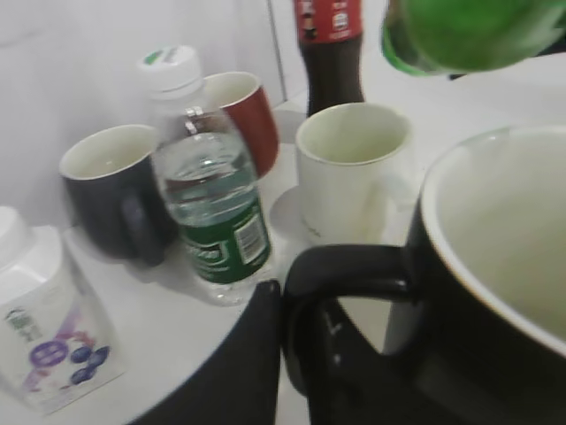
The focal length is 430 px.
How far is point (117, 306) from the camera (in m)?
0.330
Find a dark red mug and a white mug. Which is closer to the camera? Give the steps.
Dark red mug: pixel (248, 111), depth ≈ 39.7 cm
White mug: pixel (354, 168), depth ≈ 27.6 cm
Comparison: 27.6 < 39.7
Closer: white mug
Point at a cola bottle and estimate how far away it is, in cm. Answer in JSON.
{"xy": [329, 49], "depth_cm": 38.7}
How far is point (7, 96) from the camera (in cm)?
34.6
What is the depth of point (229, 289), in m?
0.301
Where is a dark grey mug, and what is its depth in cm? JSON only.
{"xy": [115, 190], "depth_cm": 31.9}
